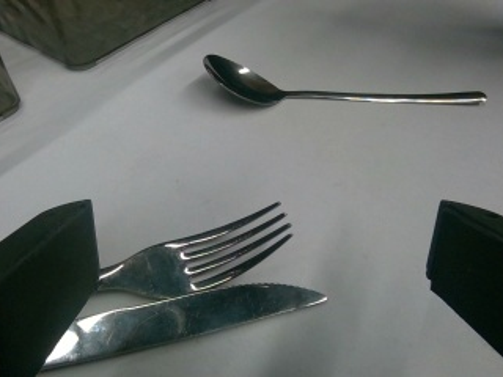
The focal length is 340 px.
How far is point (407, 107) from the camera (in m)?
0.219
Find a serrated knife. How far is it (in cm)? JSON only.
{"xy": [113, 333], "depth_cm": 11.6}
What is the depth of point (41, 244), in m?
0.064
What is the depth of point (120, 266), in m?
0.132
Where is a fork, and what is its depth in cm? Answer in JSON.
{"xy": [172, 270], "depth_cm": 13.3}
